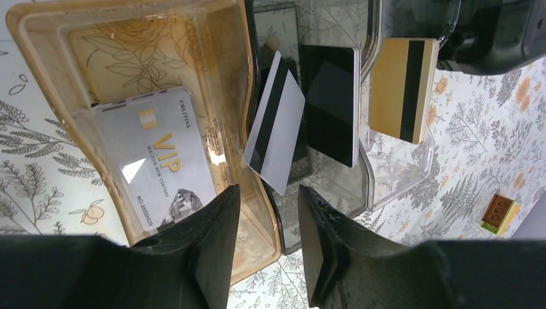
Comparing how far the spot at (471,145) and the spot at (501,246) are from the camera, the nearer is the spot at (501,246).
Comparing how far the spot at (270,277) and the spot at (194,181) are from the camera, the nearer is the spot at (194,181).
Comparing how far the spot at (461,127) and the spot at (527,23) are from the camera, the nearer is the spot at (527,23).
